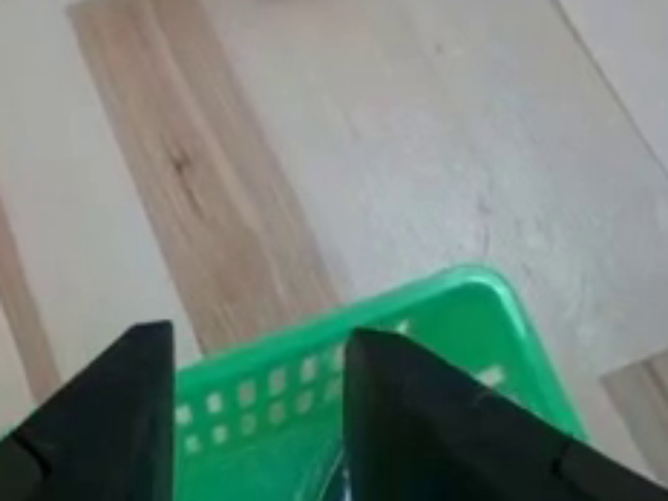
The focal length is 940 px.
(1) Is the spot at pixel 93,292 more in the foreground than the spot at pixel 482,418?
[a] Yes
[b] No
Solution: b
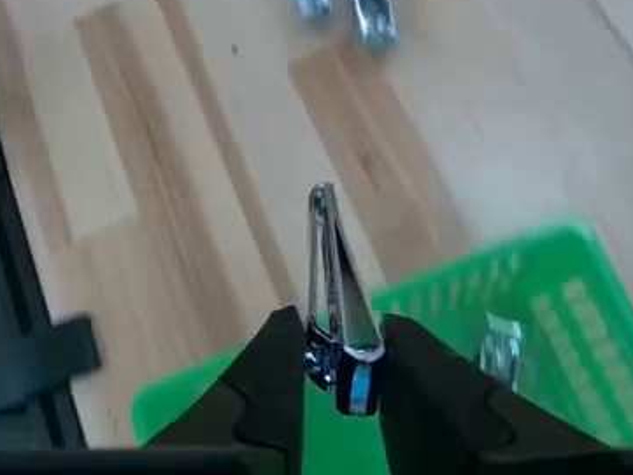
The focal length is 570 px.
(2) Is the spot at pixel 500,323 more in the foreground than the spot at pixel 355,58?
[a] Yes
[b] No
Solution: a
